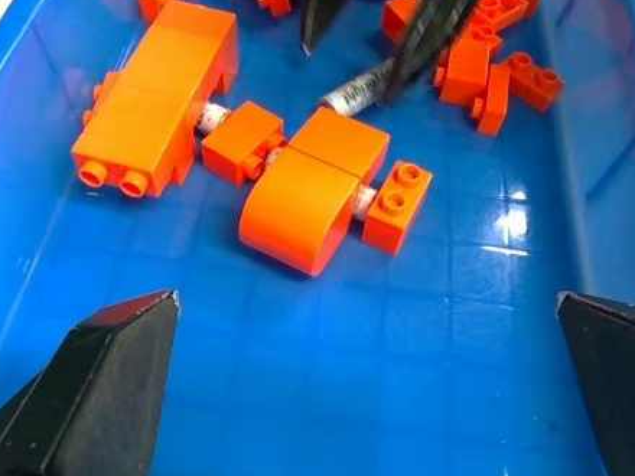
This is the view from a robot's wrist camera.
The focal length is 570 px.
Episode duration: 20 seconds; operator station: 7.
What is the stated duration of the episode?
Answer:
20 seconds.
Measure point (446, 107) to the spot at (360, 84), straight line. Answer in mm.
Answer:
approximately 42 mm
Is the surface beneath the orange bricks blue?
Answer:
Yes, it is blue.
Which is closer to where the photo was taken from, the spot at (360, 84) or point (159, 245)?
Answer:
point (159, 245)
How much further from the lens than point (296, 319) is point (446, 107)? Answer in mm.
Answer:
approximately 64 mm
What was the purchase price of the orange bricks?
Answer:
The price of the orange bricks cannot be determined from the photo.
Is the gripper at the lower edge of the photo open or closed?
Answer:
The gripper is open, with its two dark fingers spread apart.
